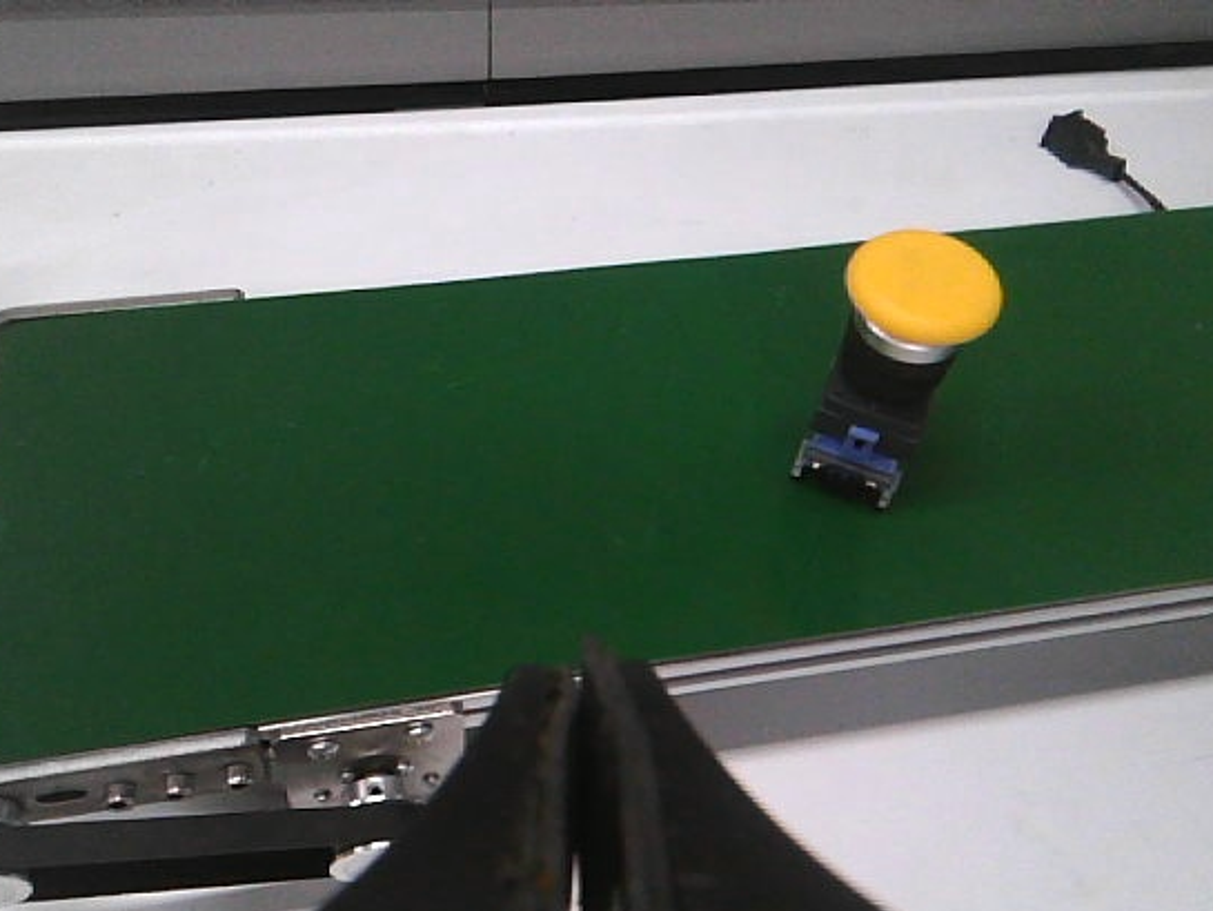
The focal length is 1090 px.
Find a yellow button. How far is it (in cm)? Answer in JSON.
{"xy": [924, 288], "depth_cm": 27.8}
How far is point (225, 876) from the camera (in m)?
0.29
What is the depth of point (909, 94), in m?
0.56
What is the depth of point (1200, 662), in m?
0.38
